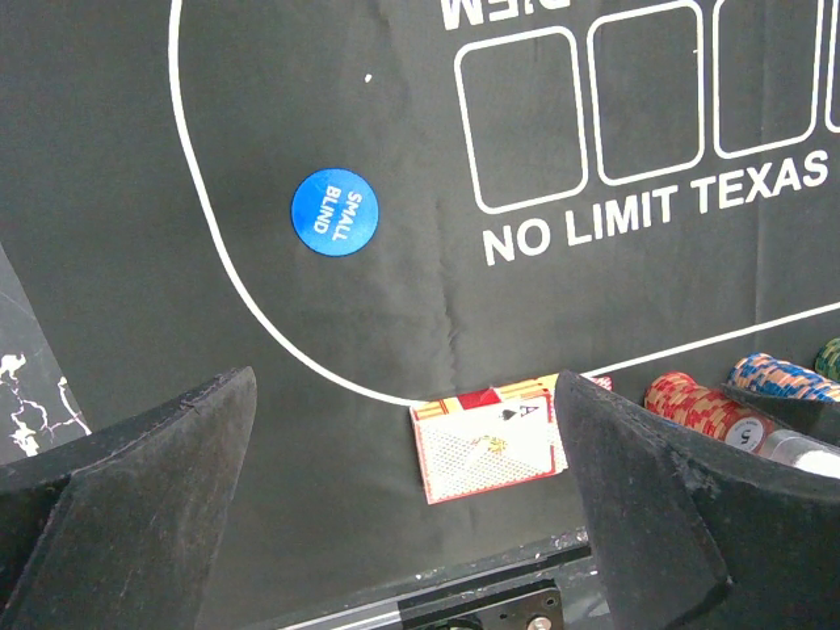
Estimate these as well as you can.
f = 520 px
How far apart are the fingertips and the blue disc, in millimetres? 171 mm
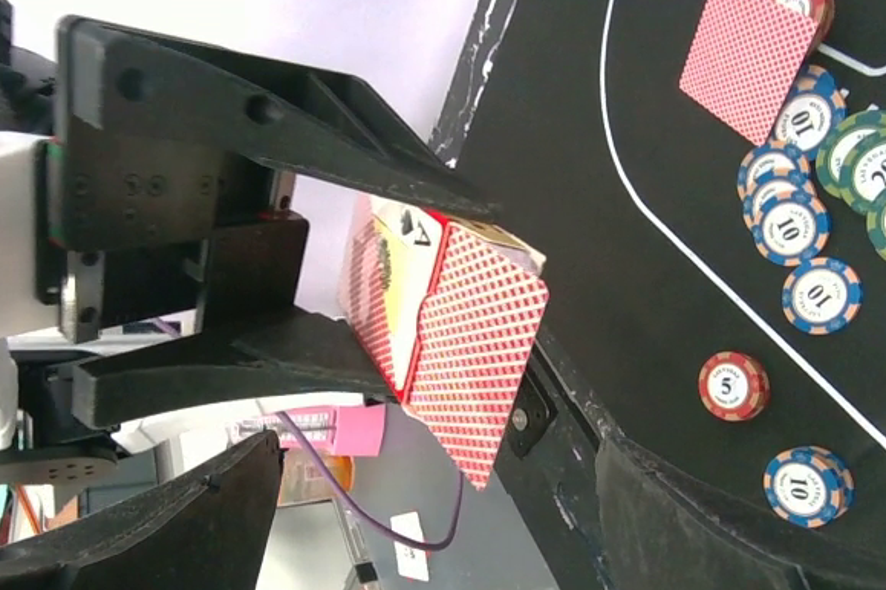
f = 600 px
How far apart are the fingertips and the red-patterned-back playing card at (752, 45), in millimetres? 313 mm
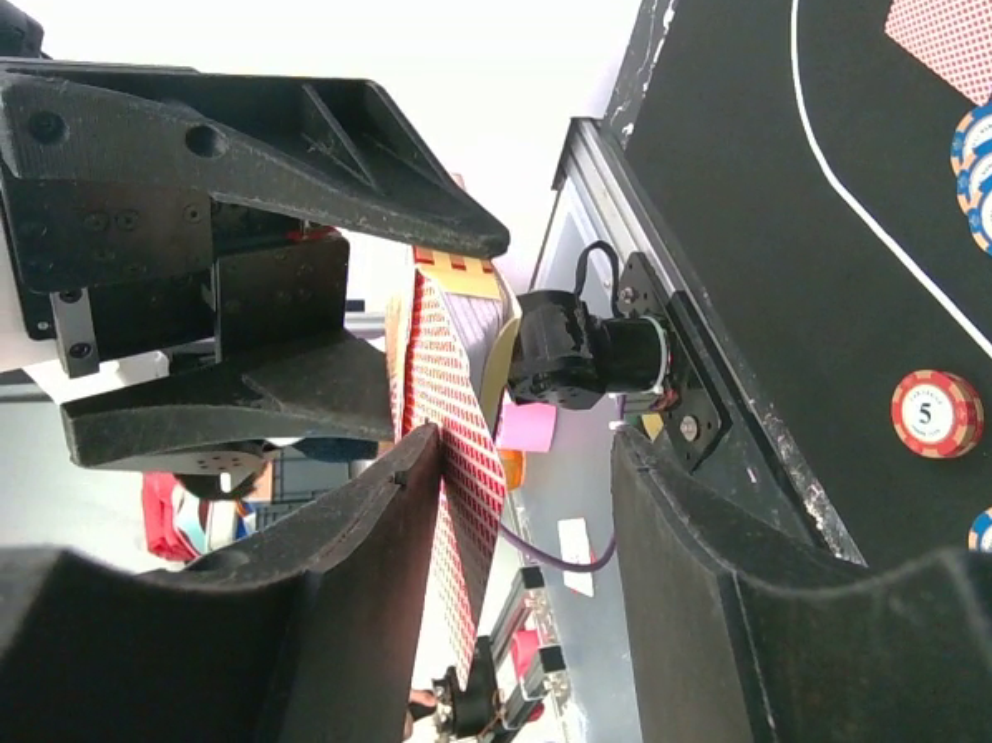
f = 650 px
How far apart are the fingertips and the red-patterned-back playing card at (964, 0), in millimetres? 285 mm
